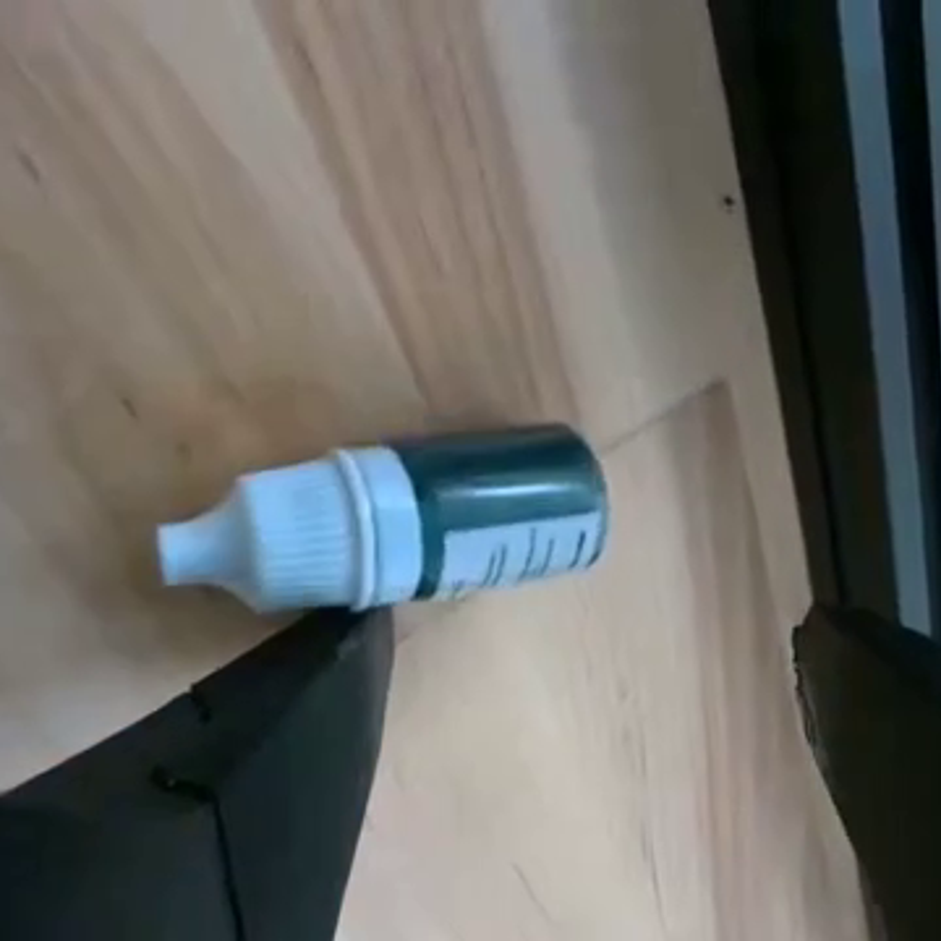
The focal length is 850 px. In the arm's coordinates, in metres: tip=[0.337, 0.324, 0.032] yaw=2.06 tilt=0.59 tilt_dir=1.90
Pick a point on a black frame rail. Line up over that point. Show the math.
Black frame rail: pixel (824, 288)
Going straight down, the gripper lands at: (505, 552)
Gap right in the picture: about 0.060 m
Gap up in the picture: about 0.032 m
Picture right, in the arm's axes = (cos(yaw), sin(yaw)) = (cos(2.06), sin(2.06)) = (-0.470, 0.883)
Picture up, in the arm's axes = (-sin(yaw), cos(yaw)) = (-0.883, -0.470)
Move = gap right * picture right + gap up * picture up = 0.060 * (-0.470, 0.883) + 0.032 * (-0.883, -0.470) = (-0.056, 0.038) m
New position = tip + move = (0.337, 0.324) + (-0.056, 0.038) = (0.281, 0.362) m
Distance to move = sqrt((-0.056)^2 + 0.038^2) = 0.068 m
Lined up to begin with (within 0.02 m)? 0.068 >= 0.02, so no
